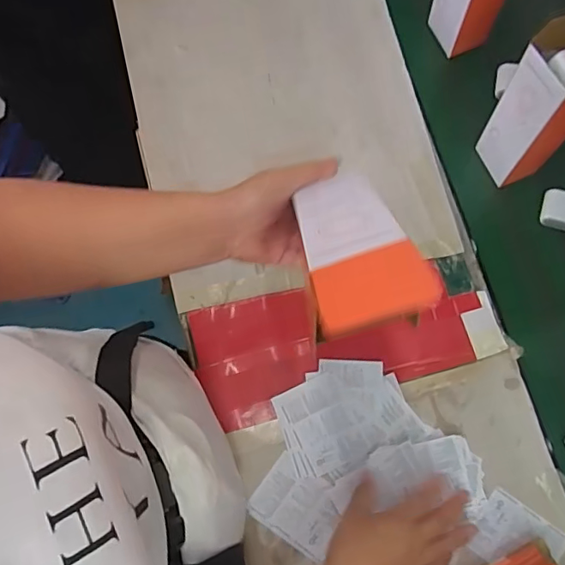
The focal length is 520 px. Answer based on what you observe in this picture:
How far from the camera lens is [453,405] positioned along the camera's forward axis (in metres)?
0.548

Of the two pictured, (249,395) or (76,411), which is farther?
(249,395)

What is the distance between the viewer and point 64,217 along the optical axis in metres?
0.364

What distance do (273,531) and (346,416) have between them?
13.8 centimetres

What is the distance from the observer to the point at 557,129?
533 mm

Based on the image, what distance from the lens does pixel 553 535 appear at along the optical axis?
50.1 centimetres

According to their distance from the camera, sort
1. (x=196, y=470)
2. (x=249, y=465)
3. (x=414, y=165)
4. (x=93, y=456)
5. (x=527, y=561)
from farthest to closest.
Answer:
(x=414, y=165) → (x=249, y=465) → (x=527, y=561) → (x=196, y=470) → (x=93, y=456)

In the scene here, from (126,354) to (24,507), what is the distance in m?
0.233

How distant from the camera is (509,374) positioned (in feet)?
1.813

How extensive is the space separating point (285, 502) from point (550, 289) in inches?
17.57

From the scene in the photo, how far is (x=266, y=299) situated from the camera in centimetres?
59.8

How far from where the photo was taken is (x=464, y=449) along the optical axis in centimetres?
52.2

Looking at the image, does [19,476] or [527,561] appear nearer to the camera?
[19,476]

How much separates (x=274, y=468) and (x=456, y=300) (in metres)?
0.274

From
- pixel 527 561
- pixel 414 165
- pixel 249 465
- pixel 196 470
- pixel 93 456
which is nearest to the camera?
pixel 93 456

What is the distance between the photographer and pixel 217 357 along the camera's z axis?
576mm

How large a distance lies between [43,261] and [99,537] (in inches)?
8.49

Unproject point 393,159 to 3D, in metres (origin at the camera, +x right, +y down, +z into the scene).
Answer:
(0.139, -0.151, 0.651)

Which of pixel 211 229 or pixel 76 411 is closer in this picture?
pixel 76 411

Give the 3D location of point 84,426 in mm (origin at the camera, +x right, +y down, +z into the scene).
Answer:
(-86, 64, 231)

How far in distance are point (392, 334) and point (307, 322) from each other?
9.6cm

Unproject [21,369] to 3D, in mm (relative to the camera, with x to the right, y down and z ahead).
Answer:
(-111, 37, 227)

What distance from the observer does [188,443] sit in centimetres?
38.1
